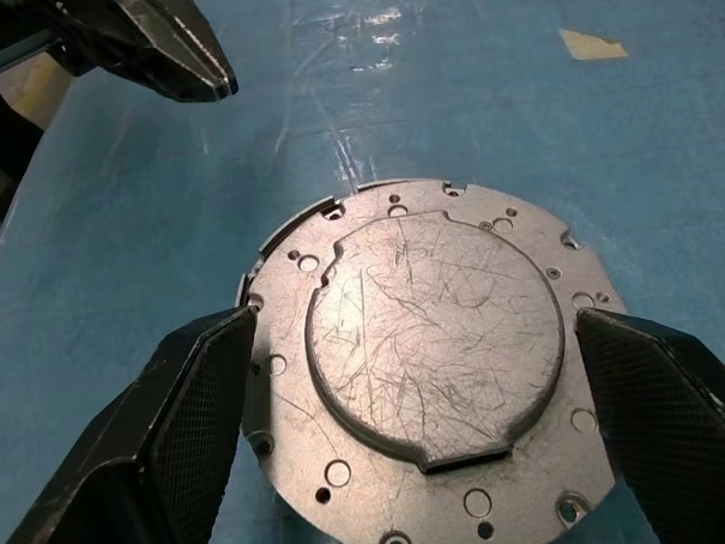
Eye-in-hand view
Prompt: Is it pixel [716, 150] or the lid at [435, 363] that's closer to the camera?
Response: The lid at [435, 363].

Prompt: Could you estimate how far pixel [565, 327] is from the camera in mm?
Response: 101 millimetres.

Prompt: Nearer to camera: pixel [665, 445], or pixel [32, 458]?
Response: Pixel [665, 445].

